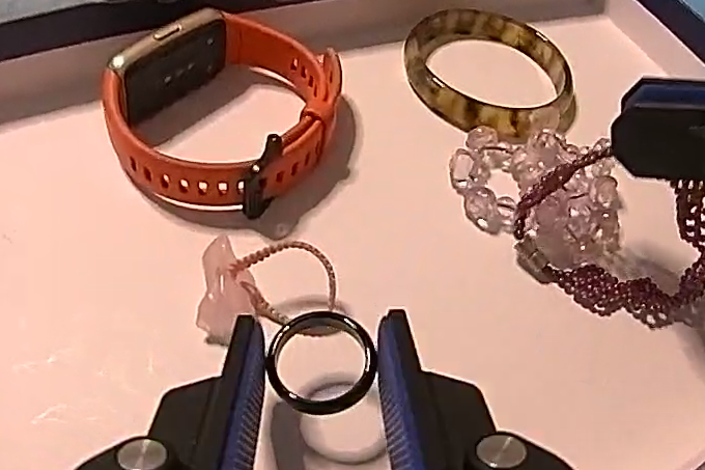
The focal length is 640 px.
Is the orange-strapped watch's width bigger than 50 millimetres? (yes/no)
=> yes
